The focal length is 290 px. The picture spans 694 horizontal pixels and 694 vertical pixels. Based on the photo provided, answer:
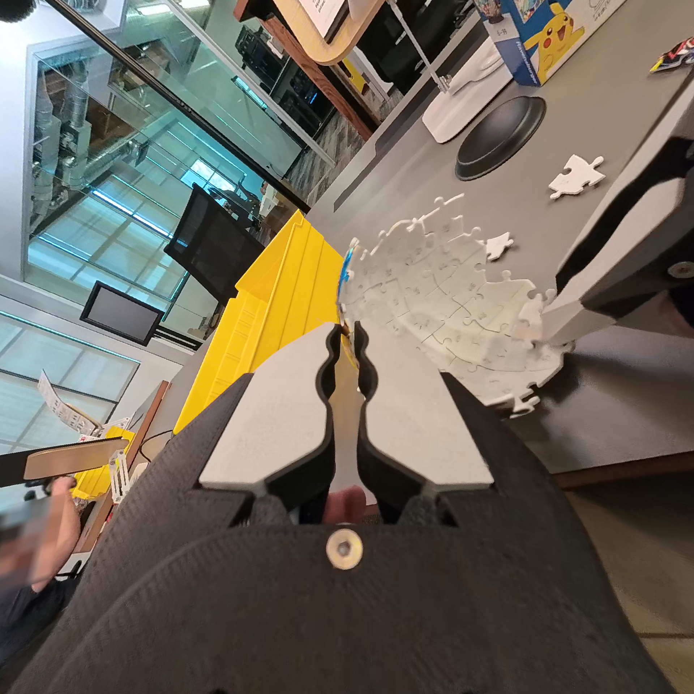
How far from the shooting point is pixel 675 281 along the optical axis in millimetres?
78

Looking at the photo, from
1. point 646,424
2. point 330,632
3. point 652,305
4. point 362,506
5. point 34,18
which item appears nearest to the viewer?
point 330,632

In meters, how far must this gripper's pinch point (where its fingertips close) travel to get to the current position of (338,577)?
0.11

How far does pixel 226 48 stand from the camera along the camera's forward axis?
13.737 ft

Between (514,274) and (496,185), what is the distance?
0.378 feet

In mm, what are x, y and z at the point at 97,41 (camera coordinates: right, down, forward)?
(-1107, -1353, 1289)

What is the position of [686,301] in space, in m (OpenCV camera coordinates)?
(0.117, -0.016, 0.100)

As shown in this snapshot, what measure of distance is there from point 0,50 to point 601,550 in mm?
4078

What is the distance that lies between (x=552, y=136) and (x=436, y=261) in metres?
0.17

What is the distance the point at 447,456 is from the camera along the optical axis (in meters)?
0.07

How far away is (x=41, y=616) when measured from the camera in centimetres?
118.2

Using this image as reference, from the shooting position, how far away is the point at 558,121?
249 millimetres

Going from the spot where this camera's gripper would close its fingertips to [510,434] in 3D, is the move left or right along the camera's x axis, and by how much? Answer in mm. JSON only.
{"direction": "right", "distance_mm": 41}

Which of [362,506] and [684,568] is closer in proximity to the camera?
[684,568]

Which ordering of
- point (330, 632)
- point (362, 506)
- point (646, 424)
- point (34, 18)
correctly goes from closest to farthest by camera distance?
point (330, 632), point (646, 424), point (362, 506), point (34, 18)

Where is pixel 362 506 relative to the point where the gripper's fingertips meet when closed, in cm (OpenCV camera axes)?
(1.1, 12.6, 7.0)

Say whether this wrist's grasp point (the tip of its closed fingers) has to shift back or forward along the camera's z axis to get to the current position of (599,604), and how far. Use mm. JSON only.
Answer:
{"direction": "back", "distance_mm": 97}

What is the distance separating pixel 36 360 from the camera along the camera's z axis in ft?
12.63

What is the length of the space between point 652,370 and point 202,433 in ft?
0.62

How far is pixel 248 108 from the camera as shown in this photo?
4700 millimetres

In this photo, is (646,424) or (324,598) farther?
(646,424)

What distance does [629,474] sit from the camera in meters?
0.13

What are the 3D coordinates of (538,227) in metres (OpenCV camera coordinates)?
(0.143, -0.089, 0.217)

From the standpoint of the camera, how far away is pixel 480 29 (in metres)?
0.46

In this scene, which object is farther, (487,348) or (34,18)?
(34,18)

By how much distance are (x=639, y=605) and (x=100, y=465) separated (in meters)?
1.51

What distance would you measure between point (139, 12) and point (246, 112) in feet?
5.37
